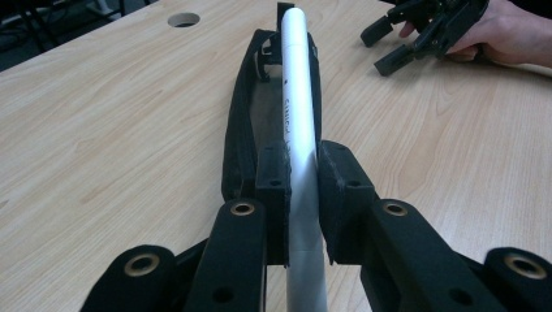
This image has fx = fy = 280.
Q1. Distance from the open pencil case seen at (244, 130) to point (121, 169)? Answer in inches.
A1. roughly 5.5 in

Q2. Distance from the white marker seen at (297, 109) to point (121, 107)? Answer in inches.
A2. roughly 10.6 in

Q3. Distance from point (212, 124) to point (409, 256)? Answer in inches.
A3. roughly 10.4 in

